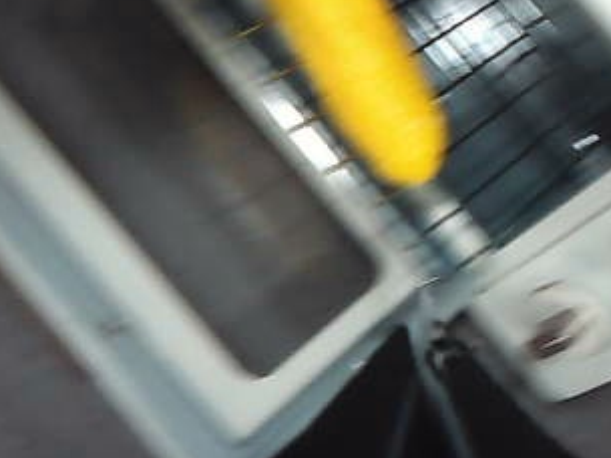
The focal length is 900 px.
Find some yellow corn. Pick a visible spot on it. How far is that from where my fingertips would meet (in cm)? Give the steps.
Where the fingertips would meet: at (423, 348), depth ≈ 13.4 cm
Yellow corn: at (352, 47), depth ≈ 36.0 cm
Forward = object depth − fingertip depth = 36.0 − 13.4 = 22.6 cm
Right of the fingertips ≈ -2.8 cm
Down from the fingertips ≈ -7.7 cm
Total distance = √(forward² + right² + down²) = √(22.6² + (-2.8)² + (-7.7)²) = 24.0 cm
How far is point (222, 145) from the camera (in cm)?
44.2
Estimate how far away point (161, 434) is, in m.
0.33
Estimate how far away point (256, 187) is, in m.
0.44
